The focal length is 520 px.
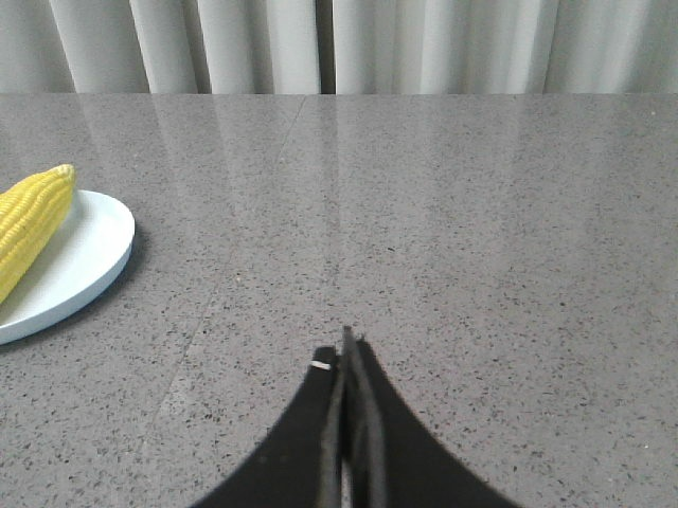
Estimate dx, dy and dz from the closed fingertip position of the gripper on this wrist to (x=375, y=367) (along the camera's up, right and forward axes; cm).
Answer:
(0.8, 0.5, -1.7)

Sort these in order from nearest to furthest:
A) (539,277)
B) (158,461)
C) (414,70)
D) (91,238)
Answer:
1. (158,461)
2. (539,277)
3. (91,238)
4. (414,70)

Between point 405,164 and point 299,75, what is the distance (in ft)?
0.871

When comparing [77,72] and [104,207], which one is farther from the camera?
[77,72]

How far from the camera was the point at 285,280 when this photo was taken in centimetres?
37.6

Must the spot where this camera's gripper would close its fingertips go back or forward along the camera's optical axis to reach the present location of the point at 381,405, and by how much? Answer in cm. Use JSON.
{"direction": "back", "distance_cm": 3.1}

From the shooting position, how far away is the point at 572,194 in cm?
46.4

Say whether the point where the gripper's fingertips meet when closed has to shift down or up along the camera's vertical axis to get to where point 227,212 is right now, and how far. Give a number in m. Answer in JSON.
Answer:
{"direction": "up", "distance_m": 0.058}

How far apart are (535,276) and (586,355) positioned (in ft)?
0.245

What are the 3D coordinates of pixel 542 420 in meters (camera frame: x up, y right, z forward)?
(-0.093, 0.108, 0.273)

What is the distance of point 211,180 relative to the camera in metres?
0.511

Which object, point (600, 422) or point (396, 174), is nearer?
point (600, 422)

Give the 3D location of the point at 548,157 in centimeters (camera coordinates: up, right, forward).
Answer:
(8.5, 21.3, 52.6)

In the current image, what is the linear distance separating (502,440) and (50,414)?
241mm

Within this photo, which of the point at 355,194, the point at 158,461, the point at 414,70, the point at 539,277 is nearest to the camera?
the point at 158,461

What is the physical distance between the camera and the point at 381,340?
324 millimetres

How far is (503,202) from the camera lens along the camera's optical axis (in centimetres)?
45.6

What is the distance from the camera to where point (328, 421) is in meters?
0.081

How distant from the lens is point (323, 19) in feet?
2.220

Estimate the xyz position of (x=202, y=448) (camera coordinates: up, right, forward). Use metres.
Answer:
(-0.105, -0.067, 0.267)

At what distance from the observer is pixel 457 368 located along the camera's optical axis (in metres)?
0.304

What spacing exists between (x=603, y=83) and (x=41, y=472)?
0.715 meters

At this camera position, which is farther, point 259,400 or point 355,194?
point 355,194

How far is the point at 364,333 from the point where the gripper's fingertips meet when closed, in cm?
21.5

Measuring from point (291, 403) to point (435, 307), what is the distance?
0.270 metres

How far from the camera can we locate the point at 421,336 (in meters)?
0.327

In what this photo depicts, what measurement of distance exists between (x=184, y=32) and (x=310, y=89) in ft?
0.608
